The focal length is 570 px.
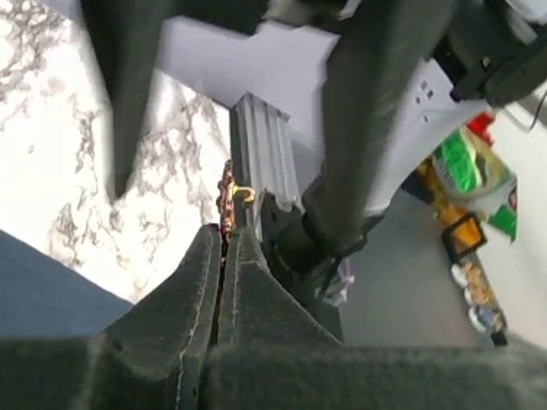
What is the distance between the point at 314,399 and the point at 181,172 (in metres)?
0.680

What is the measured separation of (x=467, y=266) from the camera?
3.558ft

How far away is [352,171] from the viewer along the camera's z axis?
151 mm

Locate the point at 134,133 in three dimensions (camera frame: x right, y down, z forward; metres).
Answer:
(-0.032, -0.017, 0.132)

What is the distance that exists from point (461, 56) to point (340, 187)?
0.360m

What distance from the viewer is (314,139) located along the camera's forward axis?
0.988m

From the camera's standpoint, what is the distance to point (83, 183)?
1.917 ft

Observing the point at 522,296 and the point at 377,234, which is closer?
the point at 377,234

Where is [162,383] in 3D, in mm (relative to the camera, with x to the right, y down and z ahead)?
(-9, 14, 47)

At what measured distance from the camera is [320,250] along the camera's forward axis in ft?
2.263

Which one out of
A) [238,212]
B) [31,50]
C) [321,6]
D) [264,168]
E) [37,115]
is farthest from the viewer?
[264,168]

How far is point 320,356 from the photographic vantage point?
0.034 meters

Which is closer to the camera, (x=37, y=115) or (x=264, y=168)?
(x=37, y=115)

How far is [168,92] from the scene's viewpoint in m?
0.785

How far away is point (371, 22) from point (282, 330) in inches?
4.09

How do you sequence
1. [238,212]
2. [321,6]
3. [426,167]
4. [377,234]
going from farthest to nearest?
1. [426,167]
2. [377,234]
3. [321,6]
4. [238,212]

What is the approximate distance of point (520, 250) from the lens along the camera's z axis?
8.464 ft

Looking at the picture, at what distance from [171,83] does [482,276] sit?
0.691 m

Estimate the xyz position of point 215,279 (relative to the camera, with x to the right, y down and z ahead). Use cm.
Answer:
(-1.1, 1.4, 10.7)

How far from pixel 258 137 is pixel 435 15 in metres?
0.727

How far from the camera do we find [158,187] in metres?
0.659

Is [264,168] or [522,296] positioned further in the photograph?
[522,296]

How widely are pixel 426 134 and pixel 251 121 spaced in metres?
0.403
